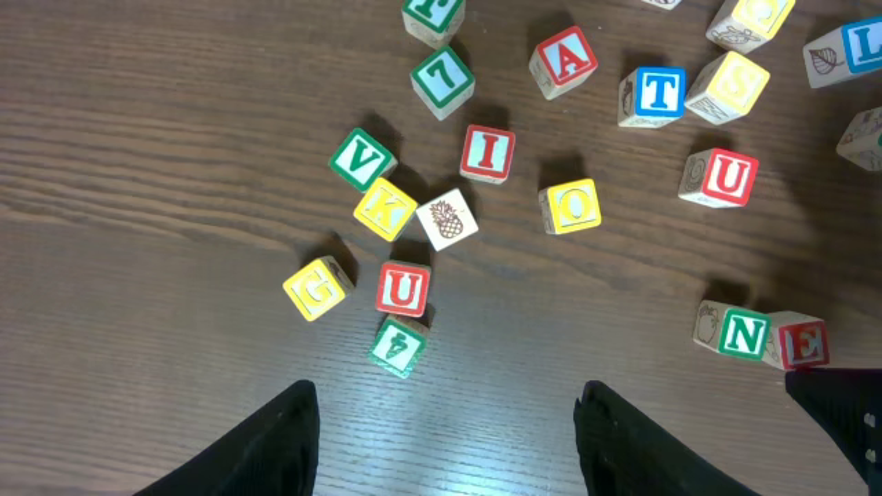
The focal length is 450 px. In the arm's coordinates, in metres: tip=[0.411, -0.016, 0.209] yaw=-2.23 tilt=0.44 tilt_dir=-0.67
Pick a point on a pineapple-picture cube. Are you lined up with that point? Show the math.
Pineapple-picture cube: at (445, 218)
Going straight down, the gripper lands at: (440, 291)
Error right in the image: about 0.003 m
Error up in the image: about 0.049 m
Image right, in the arm's axes = (cos(yaw), sin(yaw)) = (cos(-2.23), sin(-2.23)) = (-0.612, -0.790)
Image up, in the arm's axes = (-sin(yaw), cos(yaw)) = (0.790, -0.612)
Move = error right * image right + error up * image up = 0.003 * (-0.612, -0.790) + 0.049 * (0.790, -0.612) = (0.037, -0.032) m
Target = tip + move = (0.411, -0.016) + (0.037, -0.032) = (0.448, -0.048) m
Distance to move = sqrt(0.037^2 + (-0.032)^2) = 0.049 m
Lined up (within 0.02 m)? 0.049 >= 0.02, so no
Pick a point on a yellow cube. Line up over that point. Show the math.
Yellow cube: at (320, 284)
Going straight down, the gripper lands at: (440, 291)
Error right in the image: about -0.076 m
Error up in the image: about 0.007 m
Image right, in the arm's axes = (cos(yaw), sin(yaw)) = (cos(-2.23), sin(-2.23)) = (-0.612, -0.790)
Image up, in the arm's axes = (-sin(yaw), cos(yaw)) = (0.790, -0.612)
Move = error right * image right + error up * image up = -0.076 * (-0.612, -0.790) + 0.007 * (0.790, -0.612) = (0.052, 0.056) m
Target = tip + move = (0.411, -0.016) + (0.052, 0.056) = (0.463, 0.040) m
Distance to move = sqrt(0.052^2 + 0.056^2) = 0.076 m
Lined up before moving (within 0.02 m)? 0.076 >= 0.02, so no
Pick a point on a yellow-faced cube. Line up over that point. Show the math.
Yellow-faced cube: at (568, 200)
Going straight down, the gripper lands at: (440, 291)
Error right in the image: about 0.078 m
Error up in the image: about 0.061 m
Image right, in the arm's axes = (cos(yaw), sin(yaw)) = (cos(-2.23), sin(-2.23)) = (-0.612, -0.790)
Image up, in the arm's axes = (-sin(yaw), cos(yaw)) = (0.790, -0.612)
Move = error right * image right + error up * image up = 0.078 * (-0.612, -0.790) + 0.061 * (0.790, -0.612) = (0.000, -0.099) m
Target = tip + move = (0.411, -0.016) + (0.000, -0.099) = (0.411, -0.115) m
Distance to move = sqrt(0.000^2 + (-0.099)^2) = 0.099 m
Lined up before moving (within 0.02 m)? 0.099 >= 0.02, so no
